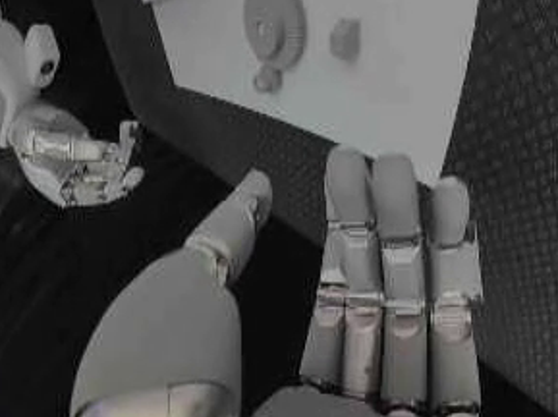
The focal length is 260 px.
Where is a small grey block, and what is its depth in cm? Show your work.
Position in the image: (346, 35)
Edge pixels: (345, 20), (345, 60)
Apparent size = 60 - 20 = 40 px
Physical size ≈ 2.1 cm
Depth = focal length * physical size / apparent size = 260 * 2.1 / 40 = 13.7 cm
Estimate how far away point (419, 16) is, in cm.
12.1
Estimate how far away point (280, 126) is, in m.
0.261
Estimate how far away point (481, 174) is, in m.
0.147
